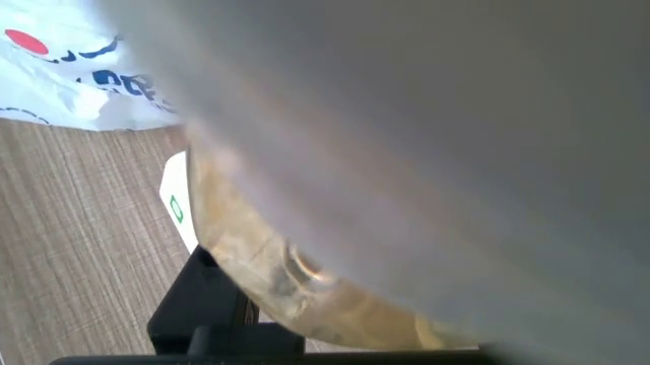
For this image, determine the depth of the spot at pixel column 50, row 266. Reply in plain English. Answer: The distance between the camera and the spot at pixel column 50, row 266 comes out to 7.6 inches.
Estimate the distance from the camera to the spot at pixel column 26, row 193. Reply in plain English. Answer: Measured from the camera, the spot at pixel column 26, row 193 is 8.1 inches away.
I'm wondering how far the spot at pixel column 50, row 266 is from the spot at pixel column 24, row 169. Reply in plain English. Answer: The real-world distance between the spot at pixel column 24, row 169 and the spot at pixel column 50, row 266 is approximately 2.7 inches.
distance from camera to the spot at pixel column 142, row 340? Reply in plain English. Answer: The spot at pixel column 142, row 340 lies at roughly 7.7 inches from the camera.
In three-dimensional space, how far apart are the spot at pixel column 142, row 340 and the spot at pixel column 79, row 240? Reply in plain English. Answer: The 3D distance between the spot at pixel column 142, row 340 and the spot at pixel column 79, row 240 comes to 2.9 inches.
How distant is the spot at pixel column 140, row 349 from the spot at pixel column 26, row 193? Reply in plain English. Answer: Going straight from the spot at pixel column 26, row 193 to the spot at pixel column 140, row 349 covers 4.8 inches.
Depth estimate for the spot at pixel column 24, row 169, please. Reply in plain English. Answer: The range from the camera to the spot at pixel column 24, row 169 is 8.4 inches.
Under 4 inches from the camera, the spot at pixel column 79, row 240? Answer yes or no. Answer: no
